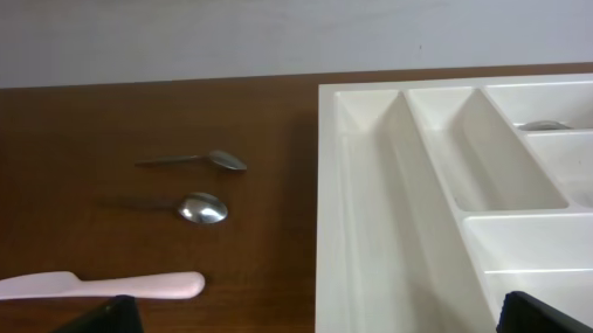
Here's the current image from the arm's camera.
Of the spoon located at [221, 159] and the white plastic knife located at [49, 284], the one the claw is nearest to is the white plastic knife.
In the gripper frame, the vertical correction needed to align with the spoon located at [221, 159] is 8.2 cm down.
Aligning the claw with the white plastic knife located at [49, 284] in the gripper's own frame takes 20.2 cm left and 12.0 cm down.
